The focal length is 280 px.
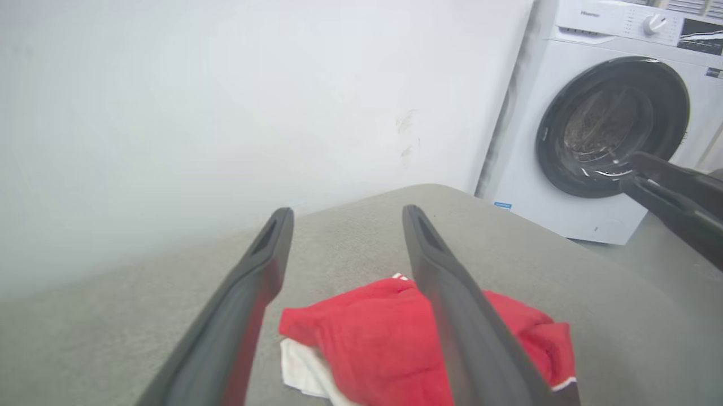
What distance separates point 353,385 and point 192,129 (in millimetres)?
465

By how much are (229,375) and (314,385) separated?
20.3cm

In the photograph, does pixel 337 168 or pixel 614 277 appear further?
pixel 337 168

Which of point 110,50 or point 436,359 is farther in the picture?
point 110,50

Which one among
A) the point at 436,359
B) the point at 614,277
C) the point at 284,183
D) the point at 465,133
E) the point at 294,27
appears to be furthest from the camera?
the point at 465,133

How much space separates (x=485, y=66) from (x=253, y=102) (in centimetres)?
75.0

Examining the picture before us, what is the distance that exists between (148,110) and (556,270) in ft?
2.210

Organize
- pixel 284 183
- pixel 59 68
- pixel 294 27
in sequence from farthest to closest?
pixel 284 183 > pixel 294 27 > pixel 59 68

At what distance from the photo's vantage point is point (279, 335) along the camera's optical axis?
0.259m

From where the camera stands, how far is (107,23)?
0.353 meters

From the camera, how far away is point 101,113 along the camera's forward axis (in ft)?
1.270

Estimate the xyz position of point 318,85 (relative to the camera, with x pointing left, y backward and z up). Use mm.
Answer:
(86, -574, 228)

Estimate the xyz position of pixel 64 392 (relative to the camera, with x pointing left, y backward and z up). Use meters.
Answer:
(0.226, -0.191, -0.151)

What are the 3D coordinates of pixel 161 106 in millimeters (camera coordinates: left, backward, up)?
(315, -429, 140)

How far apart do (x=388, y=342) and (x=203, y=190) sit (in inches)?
18.35

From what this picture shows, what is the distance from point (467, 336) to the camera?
5.8 cm

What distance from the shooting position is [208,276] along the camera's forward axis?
1.046 feet

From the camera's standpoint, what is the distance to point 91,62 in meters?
0.359

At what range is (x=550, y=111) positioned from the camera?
0.878 meters

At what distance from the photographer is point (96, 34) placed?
35.1cm

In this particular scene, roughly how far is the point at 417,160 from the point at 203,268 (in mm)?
680

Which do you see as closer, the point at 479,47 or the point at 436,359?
the point at 436,359

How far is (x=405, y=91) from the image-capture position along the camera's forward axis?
0.723 meters
